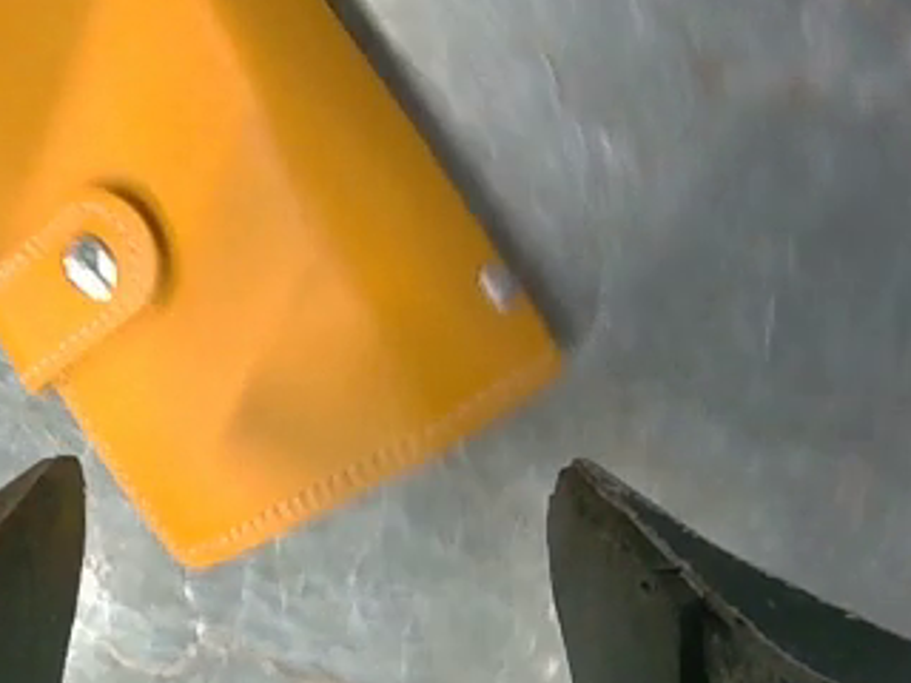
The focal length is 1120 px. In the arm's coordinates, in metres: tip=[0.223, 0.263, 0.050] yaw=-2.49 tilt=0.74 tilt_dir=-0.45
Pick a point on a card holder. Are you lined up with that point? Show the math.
Card holder: at (229, 249)
Spot straight below the gripper: (369, 435)
Gap right in the image ≈ -0.022 m
Gap up in the image ≈ 0.028 m
Image right, in the arm's axes = (cos(yaw), sin(yaw)) = (cos(-2.49), sin(-2.49)) = (-0.795, -0.606)
Image up, in the arm's axes = (-sin(yaw), cos(yaw)) = (0.606, -0.795)
Move = gap right * image right + gap up * image up = -0.022 * (-0.795, -0.606) + 0.028 * (0.606, -0.795) = (0.034, -0.009) m
New position = tip + move = (0.223, 0.263) + (0.034, -0.009) = (0.257, 0.254) m
Distance to move = sqrt(0.034^2 + (-0.009)^2) = 0.035 m
Lined up (within 0.02 m)? 0.035 >= 0.02, so no
